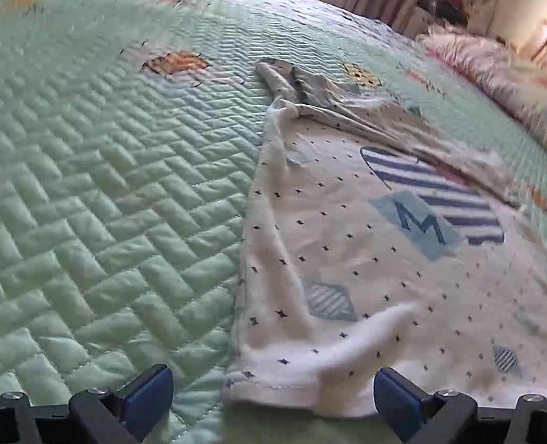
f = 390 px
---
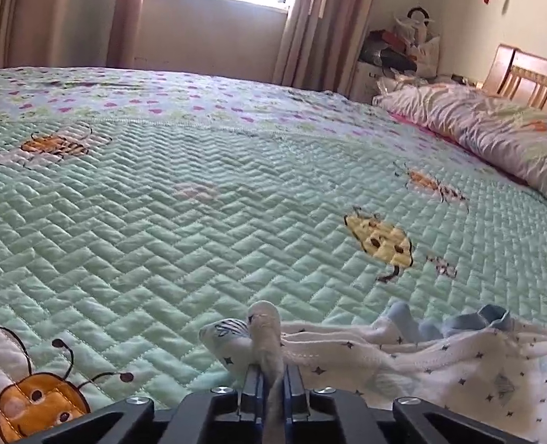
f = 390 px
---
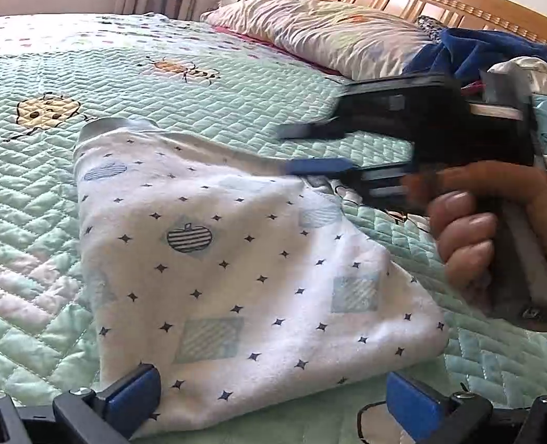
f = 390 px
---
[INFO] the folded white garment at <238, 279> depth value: 19cm
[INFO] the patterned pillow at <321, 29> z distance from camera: 102cm
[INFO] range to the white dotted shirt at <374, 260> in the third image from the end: 24cm
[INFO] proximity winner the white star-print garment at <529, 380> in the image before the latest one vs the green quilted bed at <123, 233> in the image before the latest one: The white star-print garment
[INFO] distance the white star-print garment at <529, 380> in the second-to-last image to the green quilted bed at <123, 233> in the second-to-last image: 31cm
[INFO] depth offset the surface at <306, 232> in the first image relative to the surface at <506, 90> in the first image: -90cm
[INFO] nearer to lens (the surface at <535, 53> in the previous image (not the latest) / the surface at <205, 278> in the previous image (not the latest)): The surface at <205, 278> in the previous image (not the latest)
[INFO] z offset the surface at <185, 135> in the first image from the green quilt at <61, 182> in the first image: 7cm
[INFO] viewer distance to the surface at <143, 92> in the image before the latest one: 86cm
